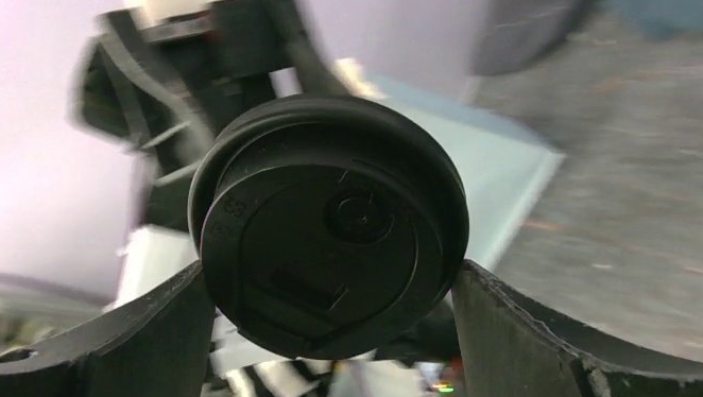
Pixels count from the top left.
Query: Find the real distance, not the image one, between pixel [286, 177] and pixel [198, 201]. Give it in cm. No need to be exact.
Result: Roughly 4 cm in a straight line.
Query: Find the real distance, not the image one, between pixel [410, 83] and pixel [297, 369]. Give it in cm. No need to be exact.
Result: Roughly 65 cm in a straight line.
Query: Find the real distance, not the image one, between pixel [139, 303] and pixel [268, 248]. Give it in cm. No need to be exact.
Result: Roughly 4 cm in a straight line.
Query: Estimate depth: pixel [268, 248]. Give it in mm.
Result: Roughly 130 mm from the viewpoint.
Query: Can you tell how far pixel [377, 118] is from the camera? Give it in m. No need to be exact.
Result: Roughly 0.12 m from the viewpoint.
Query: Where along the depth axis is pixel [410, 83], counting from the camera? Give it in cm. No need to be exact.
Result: Its depth is about 82 cm.
